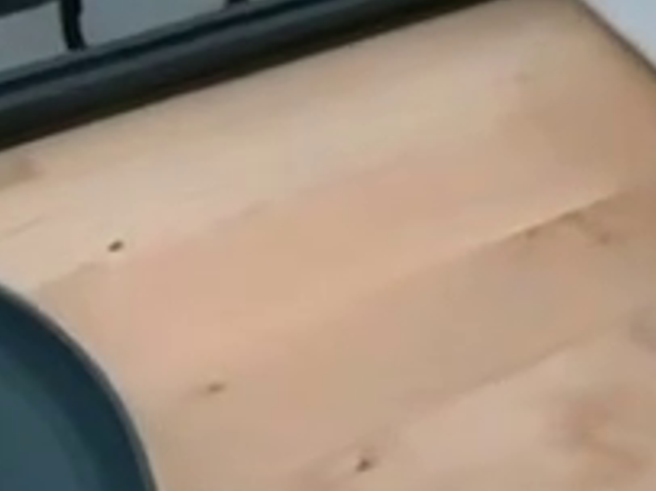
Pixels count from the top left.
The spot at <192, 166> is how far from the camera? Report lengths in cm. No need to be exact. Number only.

39

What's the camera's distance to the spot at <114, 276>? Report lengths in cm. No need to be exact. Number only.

35

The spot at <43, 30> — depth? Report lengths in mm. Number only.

1769

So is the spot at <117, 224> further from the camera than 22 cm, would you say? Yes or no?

yes

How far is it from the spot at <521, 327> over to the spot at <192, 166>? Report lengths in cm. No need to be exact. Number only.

13

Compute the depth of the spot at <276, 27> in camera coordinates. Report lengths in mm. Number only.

429

